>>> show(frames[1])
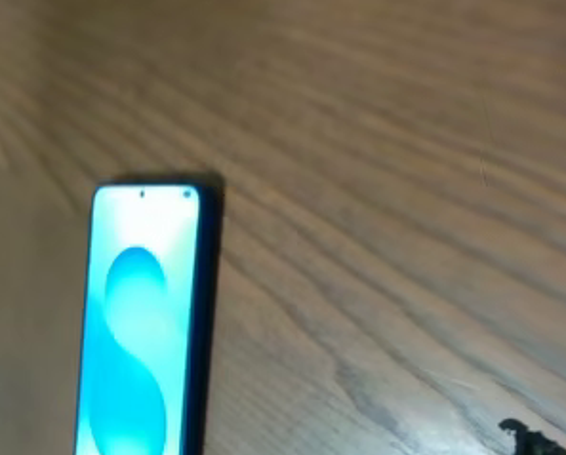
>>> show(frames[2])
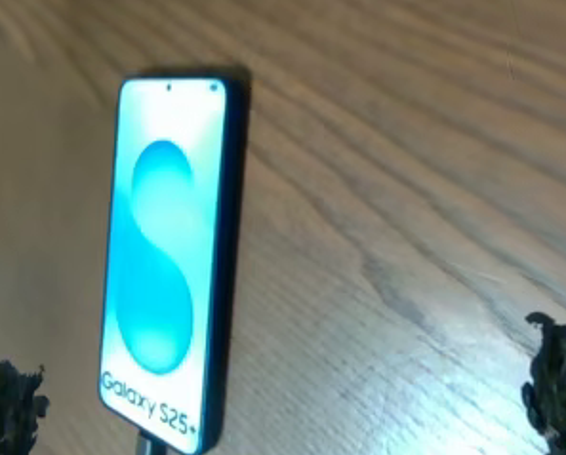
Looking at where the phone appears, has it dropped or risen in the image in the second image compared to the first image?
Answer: Risen
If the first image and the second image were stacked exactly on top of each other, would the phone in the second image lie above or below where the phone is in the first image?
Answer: Above
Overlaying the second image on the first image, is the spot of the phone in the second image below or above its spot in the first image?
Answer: Above
